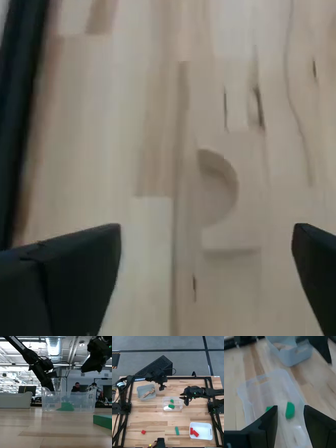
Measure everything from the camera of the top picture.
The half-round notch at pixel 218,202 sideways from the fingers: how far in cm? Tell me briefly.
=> Just about 1.3 centimeters right.
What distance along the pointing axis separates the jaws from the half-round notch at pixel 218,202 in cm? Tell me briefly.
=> 7.8 centimeters along the approach axis.
